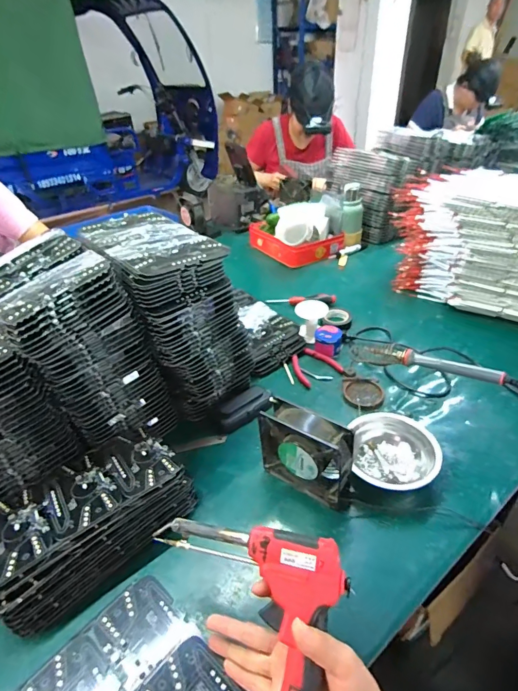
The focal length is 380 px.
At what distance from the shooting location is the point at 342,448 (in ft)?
1.558

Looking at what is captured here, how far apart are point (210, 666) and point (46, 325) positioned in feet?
1.277

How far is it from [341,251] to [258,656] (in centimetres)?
97.9

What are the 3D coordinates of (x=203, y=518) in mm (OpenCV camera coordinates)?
(-74, 230, 511)

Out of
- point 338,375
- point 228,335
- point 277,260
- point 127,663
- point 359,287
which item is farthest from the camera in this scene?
point 277,260

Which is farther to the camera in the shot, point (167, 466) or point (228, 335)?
point (228, 335)

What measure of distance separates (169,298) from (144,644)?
0.388m

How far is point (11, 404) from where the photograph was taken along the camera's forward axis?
1.545 feet

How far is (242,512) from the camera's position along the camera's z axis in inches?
20.49

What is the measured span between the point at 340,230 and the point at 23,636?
1088mm

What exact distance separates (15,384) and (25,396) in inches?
0.93

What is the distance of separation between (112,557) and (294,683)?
0.246 metres

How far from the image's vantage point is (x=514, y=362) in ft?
2.314

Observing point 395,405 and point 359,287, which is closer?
point 395,405

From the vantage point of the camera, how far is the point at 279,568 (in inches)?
13.89

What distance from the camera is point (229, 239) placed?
1.283 meters

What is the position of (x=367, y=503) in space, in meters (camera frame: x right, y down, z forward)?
(0.145, 0.211, 0.513)

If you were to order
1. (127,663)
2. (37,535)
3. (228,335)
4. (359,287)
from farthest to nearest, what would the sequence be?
(359,287), (228,335), (37,535), (127,663)

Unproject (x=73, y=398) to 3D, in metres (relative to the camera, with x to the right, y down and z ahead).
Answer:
(-0.252, 0.072, 0.524)

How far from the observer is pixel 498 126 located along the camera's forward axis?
1695 millimetres

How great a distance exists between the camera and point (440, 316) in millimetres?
851

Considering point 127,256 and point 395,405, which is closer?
point 127,256

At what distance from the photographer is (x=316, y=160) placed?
1679mm
